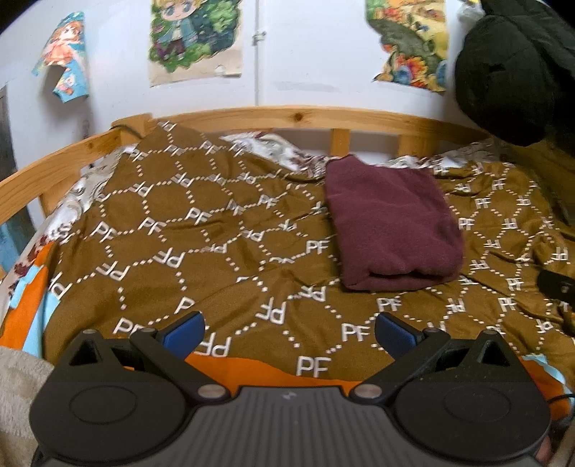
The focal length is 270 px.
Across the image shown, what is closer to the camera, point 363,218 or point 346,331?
point 346,331

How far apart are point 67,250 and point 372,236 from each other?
1.226 ft

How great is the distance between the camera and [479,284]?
0.328 m

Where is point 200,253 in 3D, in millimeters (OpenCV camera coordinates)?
(-115, 5, 328)

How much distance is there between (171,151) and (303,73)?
401 mm

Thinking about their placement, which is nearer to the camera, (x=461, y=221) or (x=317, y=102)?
(x=461, y=221)

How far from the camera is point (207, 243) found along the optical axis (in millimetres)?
362

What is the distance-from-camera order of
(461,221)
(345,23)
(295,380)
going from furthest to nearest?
1. (345,23)
2. (461,221)
3. (295,380)

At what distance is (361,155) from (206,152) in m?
0.399

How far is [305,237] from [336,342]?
190 millimetres

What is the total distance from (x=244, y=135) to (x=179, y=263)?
39.6 centimetres

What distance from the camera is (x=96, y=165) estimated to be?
44.3cm

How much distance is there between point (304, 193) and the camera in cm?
48.0

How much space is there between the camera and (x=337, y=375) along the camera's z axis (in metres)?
0.230

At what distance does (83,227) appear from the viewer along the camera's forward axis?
262mm

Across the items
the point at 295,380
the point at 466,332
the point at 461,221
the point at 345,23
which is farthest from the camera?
the point at 345,23

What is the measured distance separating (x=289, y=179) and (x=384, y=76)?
413mm

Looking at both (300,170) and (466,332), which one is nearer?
(466,332)

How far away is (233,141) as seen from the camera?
21.67 inches

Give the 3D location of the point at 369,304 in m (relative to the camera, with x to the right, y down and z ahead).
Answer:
(0.098, 0.068, 0.314)

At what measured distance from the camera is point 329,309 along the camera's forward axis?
0.979 ft

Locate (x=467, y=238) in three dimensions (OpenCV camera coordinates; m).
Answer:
(0.322, -0.019, 0.410)

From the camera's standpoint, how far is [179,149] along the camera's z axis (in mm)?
424
